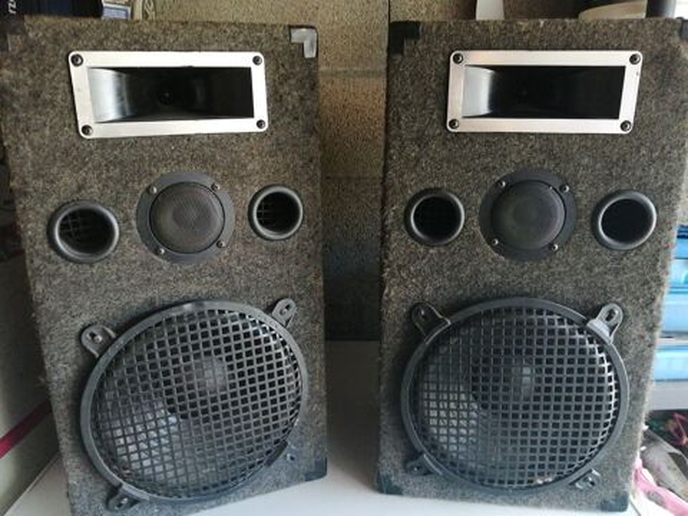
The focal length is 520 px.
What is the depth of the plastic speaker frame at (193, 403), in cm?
63.4
